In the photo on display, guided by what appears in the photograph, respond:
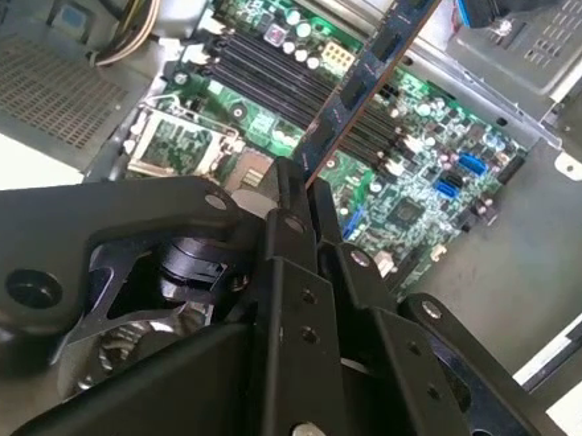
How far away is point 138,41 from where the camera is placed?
0.321m

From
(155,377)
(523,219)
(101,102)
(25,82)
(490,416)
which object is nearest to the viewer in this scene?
(155,377)

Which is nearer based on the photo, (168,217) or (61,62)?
(168,217)

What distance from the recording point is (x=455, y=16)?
34.0cm

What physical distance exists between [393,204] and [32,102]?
0.254 meters

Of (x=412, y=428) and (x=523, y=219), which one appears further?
(x=523, y=219)

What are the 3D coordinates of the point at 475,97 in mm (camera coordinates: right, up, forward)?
(129, 85, 366)

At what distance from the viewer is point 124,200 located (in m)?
0.095

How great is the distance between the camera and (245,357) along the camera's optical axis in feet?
0.269

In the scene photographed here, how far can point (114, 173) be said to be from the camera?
1.242 ft

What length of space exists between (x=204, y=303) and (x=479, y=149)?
0.311 m

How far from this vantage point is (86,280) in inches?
2.94

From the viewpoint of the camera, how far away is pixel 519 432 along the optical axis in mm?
91

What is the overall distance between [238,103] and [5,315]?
300 mm

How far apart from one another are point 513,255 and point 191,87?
0.793ft

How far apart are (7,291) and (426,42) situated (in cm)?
33.6

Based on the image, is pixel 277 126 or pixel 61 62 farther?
pixel 277 126

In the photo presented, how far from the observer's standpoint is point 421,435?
0.072 metres

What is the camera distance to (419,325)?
99mm

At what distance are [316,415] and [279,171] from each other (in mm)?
91

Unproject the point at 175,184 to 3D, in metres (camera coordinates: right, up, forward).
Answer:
(-0.024, 0.007, 0.108)

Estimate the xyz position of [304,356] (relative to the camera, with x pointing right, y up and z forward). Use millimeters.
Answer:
(2, -20, 77)

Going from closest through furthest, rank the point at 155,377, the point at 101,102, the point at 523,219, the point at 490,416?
1. the point at 155,377
2. the point at 490,416
3. the point at 101,102
4. the point at 523,219
